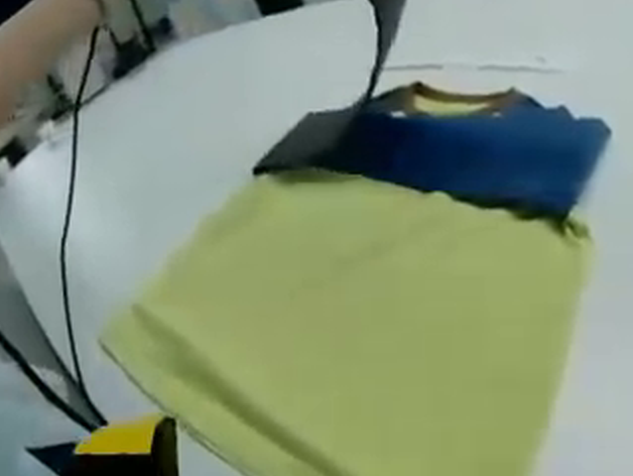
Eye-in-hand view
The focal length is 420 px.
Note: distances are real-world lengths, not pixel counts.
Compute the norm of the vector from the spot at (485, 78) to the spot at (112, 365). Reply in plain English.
52.2 cm or so.

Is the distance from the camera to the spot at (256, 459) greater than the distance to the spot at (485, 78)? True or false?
False

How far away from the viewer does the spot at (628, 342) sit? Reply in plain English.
18.2 cm from the camera.

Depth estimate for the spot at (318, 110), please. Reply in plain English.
Roughly 55.9 cm from the viewpoint.

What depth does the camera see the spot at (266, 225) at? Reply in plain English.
Roughly 38.9 cm from the viewpoint.

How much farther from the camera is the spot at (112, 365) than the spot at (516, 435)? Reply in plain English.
Around 16.4 cm deeper.

